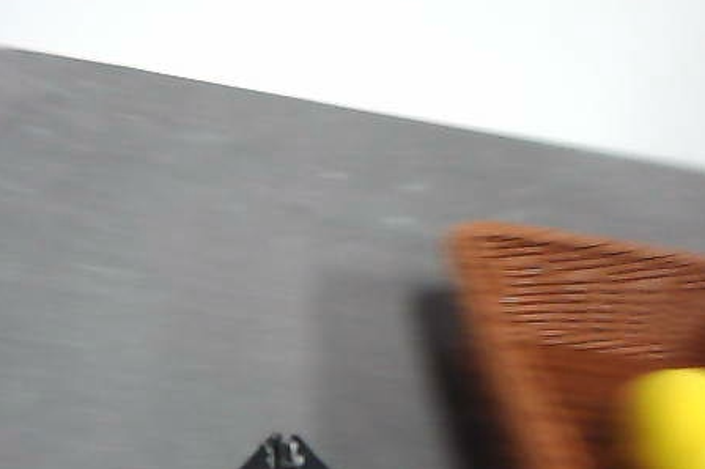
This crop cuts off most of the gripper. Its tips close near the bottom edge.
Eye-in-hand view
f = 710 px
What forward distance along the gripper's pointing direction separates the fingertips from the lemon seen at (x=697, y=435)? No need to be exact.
12 centimeters.

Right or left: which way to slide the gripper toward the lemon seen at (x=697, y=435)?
Right.

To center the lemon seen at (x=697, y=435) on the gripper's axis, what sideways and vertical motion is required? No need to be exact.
Right by 15 centimeters, down by 6 centimeters.

